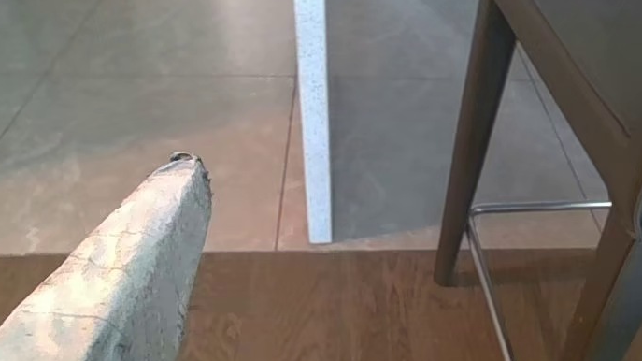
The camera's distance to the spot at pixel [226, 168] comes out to 49.0 inches.
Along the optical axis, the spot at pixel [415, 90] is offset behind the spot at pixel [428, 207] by 12.3 inches.
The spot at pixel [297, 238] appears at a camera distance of 42.9 inches.
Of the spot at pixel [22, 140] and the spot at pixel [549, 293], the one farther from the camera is the spot at pixel [22, 140].
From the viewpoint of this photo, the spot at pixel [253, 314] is 37.8 inches away.
